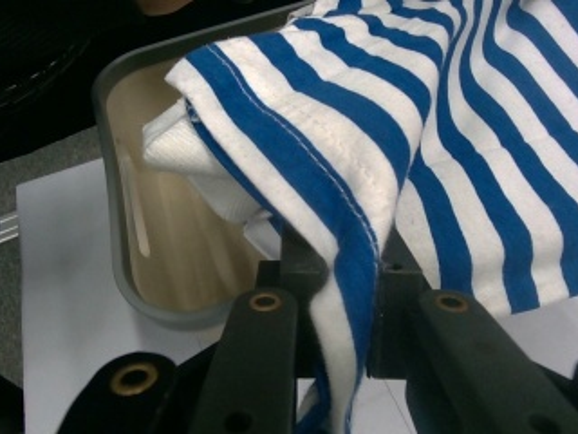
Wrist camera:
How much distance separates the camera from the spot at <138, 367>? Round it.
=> 0.06 m
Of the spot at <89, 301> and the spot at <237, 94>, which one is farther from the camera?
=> the spot at <89, 301>
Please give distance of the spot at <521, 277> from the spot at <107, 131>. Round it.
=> 0.22 m
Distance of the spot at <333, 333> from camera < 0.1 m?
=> yes
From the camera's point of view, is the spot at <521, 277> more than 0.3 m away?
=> no
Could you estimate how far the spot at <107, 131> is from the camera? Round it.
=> 0.23 m
